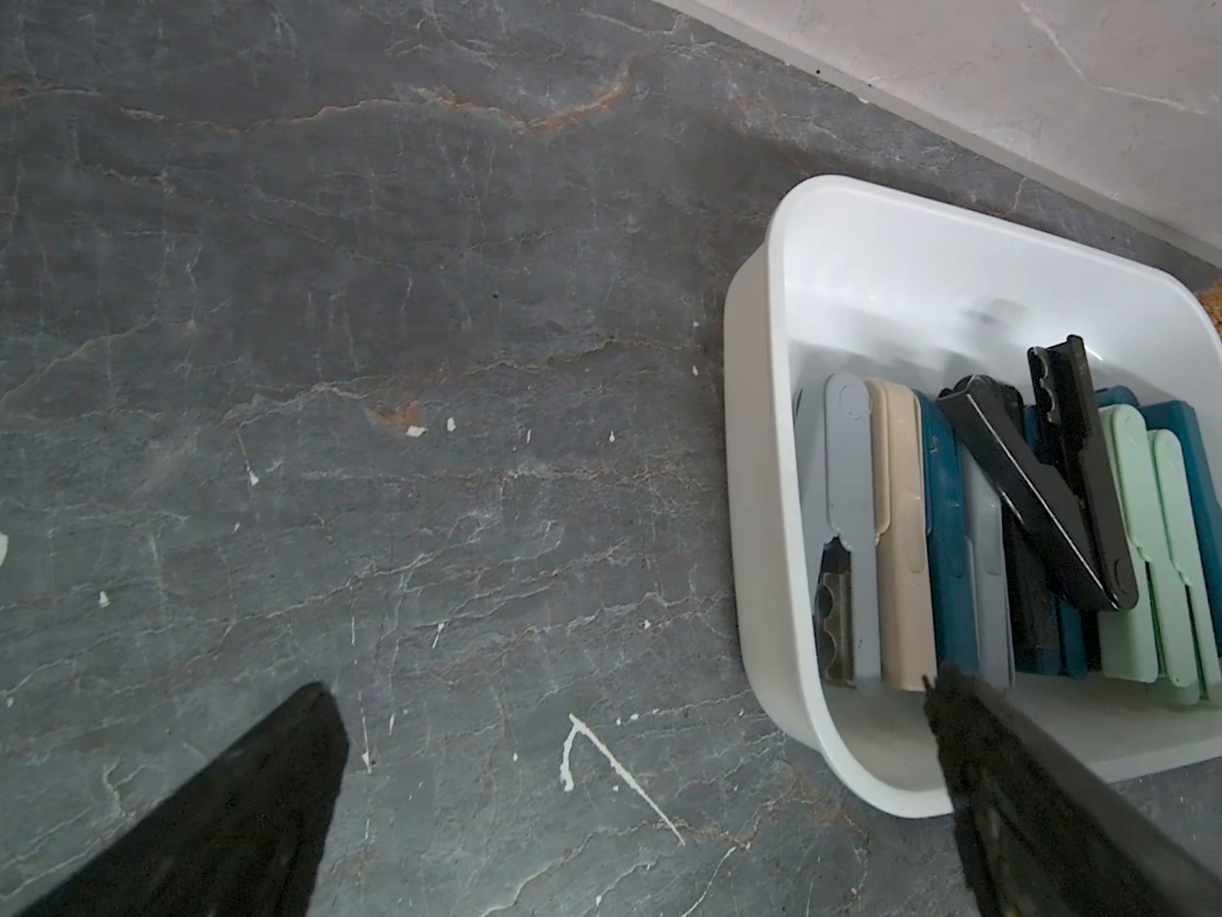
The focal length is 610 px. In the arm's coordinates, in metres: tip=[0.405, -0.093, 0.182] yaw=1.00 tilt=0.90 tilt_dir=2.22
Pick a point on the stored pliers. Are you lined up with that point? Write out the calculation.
Stored pliers: at (905, 540)
Where the gripper would land if it went straight down: (475, 669)
Gap right in the image: about 0.191 m
Gap up in the image: about 0.050 m
Image right, in the arm's axes = (cos(yaw), sin(yaw)) = (cos(1.00), sin(1.00)) = (0.540, 0.841)
Image up, in the arm's axes = (-sin(yaw), cos(yaw)) = (-0.841, 0.540)
Move = gap right * image right + gap up * image up = 0.191 * (0.540, 0.841) + 0.050 * (-0.841, 0.540) = (0.061, 0.188) m
Target = tip + move = (0.405, -0.093) + (0.061, 0.188) = (0.466, 0.095) m
Distance to move = sqrt(0.061^2 + 0.188^2) = 0.198 m
Lined up (within 0.02 m)? 0.198 >= 0.02, so no
